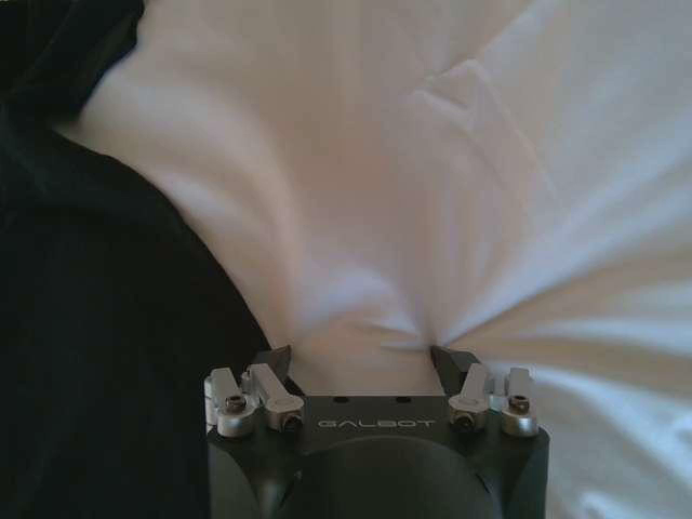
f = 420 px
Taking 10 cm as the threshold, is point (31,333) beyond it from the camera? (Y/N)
Y.
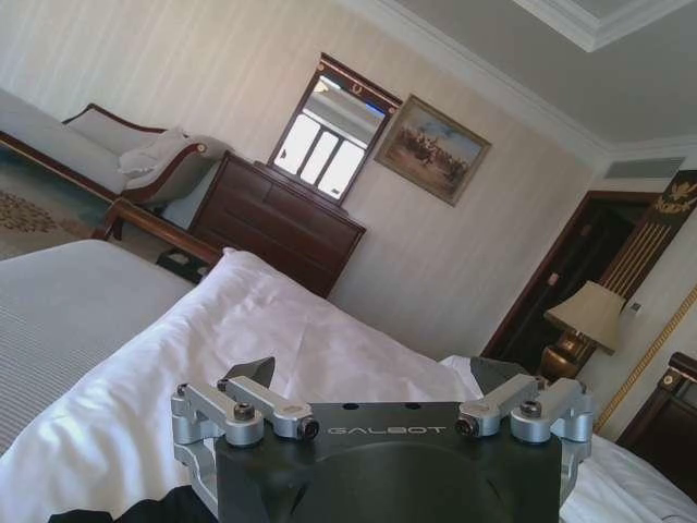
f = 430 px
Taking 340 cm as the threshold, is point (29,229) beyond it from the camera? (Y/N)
N.
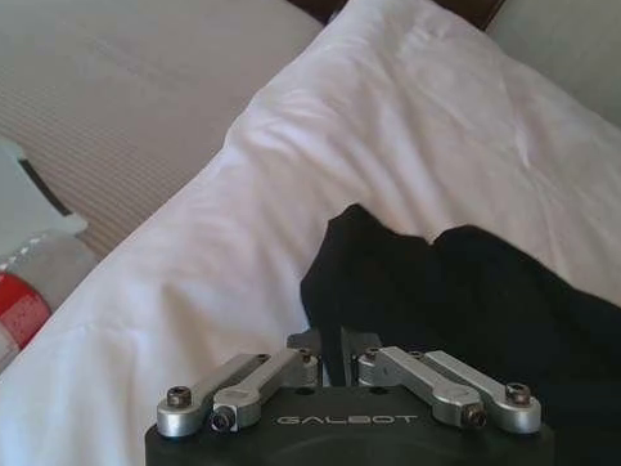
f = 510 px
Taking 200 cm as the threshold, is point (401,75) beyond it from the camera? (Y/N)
N.
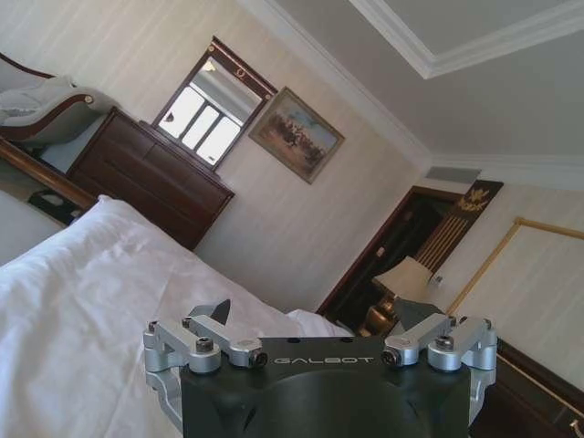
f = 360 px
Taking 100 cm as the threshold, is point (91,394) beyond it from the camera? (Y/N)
N.
